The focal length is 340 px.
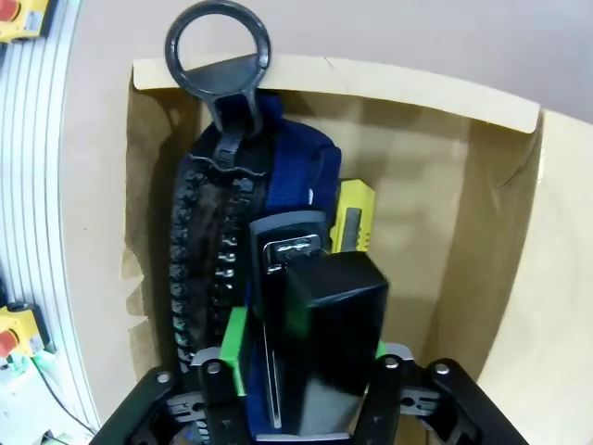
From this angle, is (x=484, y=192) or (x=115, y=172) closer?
(x=484, y=192)

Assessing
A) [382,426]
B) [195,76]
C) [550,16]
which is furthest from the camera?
[550,16]

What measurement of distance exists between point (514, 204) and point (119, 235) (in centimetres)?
26.3

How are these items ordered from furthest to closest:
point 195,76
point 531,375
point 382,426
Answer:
point 531,375
point 195,76
point 382,426

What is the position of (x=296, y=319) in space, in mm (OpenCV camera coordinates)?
(0, 26, 95)

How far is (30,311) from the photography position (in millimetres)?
415

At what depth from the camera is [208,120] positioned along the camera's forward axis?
0.210 m

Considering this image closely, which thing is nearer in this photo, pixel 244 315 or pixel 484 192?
pixel 244 315

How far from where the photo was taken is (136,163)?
0.145m

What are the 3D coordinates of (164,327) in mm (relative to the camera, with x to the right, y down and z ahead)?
(-81, 60, 191)

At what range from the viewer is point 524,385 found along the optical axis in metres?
0.139

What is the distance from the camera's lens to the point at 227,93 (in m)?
0.115

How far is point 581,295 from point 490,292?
5.2 cm

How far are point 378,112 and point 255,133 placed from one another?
102 mm

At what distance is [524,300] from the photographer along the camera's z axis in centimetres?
13.0

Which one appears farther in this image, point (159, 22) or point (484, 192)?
point (159, 22)

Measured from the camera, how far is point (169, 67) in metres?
0.113

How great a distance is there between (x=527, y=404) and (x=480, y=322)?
64mm

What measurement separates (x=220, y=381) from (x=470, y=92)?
0.461ft

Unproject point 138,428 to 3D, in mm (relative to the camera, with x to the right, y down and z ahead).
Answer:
(-47, 59, 80)

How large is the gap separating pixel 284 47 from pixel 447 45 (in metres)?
0.107

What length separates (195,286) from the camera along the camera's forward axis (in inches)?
5.55

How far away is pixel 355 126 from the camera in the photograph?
0.202m
